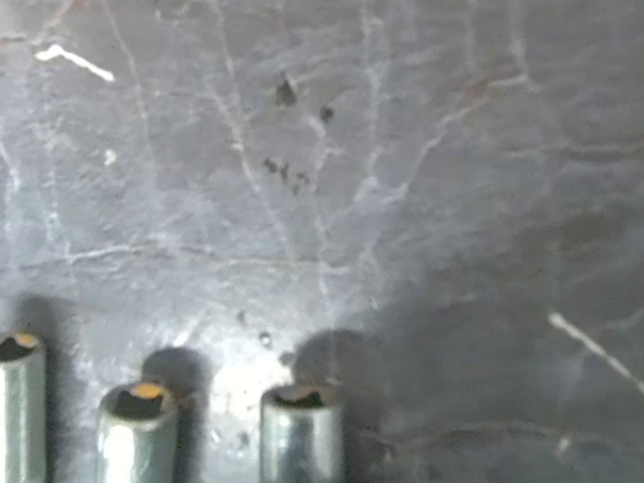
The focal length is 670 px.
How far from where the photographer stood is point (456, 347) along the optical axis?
0.308ft

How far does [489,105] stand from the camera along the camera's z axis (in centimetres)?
8.4

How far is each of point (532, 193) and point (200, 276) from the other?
5.0 cm

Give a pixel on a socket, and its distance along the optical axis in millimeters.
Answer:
[301, 443], 93 millimeters

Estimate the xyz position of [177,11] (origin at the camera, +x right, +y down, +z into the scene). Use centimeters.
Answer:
(-2.1, -3.2, 9.4)

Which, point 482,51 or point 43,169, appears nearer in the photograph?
point 482,51

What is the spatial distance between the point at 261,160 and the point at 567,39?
4.3cm

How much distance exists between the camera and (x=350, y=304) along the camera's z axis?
0.319 feet

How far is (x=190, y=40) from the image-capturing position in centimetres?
9.5

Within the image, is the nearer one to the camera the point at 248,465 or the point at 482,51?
the point at 482,51

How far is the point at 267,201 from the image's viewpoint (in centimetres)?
9.7

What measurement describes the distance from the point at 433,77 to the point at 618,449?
5.0 centimetres

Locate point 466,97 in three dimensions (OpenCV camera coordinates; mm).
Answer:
(18, -18, 85)

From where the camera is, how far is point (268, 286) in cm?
10.1

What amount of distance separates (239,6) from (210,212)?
29 millimetres

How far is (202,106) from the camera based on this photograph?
0.10m

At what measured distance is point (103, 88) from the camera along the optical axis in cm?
10.1
